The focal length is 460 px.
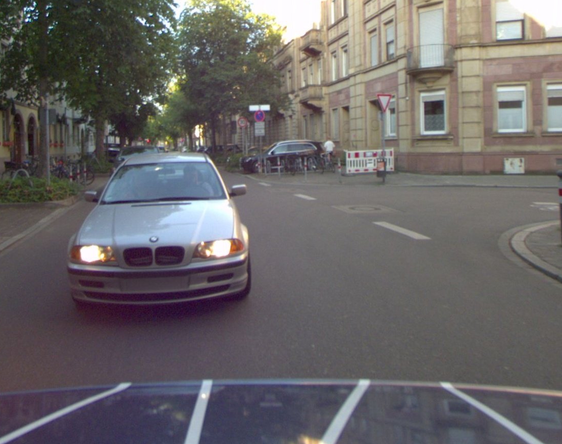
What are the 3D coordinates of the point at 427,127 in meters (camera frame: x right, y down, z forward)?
(5.99, -4.04, 20.27)

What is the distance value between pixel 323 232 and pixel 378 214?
2.70m

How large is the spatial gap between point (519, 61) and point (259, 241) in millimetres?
15935

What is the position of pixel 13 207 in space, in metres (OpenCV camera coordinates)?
(-6.81, -0.33, 11.00)

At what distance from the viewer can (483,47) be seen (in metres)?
18.7

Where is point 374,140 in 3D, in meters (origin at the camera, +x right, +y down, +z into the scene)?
(4.69, -4.32, 24.79)

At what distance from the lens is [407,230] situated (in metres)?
9.10

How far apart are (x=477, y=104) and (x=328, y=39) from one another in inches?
511

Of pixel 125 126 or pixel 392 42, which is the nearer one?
pixel 392 42

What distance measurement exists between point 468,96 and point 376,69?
5.46 m

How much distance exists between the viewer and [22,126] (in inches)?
1101

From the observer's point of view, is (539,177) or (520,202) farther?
(539,177)

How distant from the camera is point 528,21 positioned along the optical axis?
18497 mm

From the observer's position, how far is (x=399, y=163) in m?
21.6

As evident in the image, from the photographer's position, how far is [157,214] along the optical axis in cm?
488

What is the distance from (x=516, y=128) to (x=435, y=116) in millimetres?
4850

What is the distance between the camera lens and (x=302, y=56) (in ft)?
113

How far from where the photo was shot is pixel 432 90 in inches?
769

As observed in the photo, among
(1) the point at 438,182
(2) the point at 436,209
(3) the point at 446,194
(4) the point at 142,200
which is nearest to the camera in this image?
(4) the point at 142,200

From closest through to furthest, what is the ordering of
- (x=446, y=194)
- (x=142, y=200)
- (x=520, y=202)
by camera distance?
(x=142, y=200)
(x=520, y=202)
(x=446, y=194)

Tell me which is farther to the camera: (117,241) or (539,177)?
(539,177)

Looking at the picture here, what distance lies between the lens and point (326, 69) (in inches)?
1163

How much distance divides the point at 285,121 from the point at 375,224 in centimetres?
3272
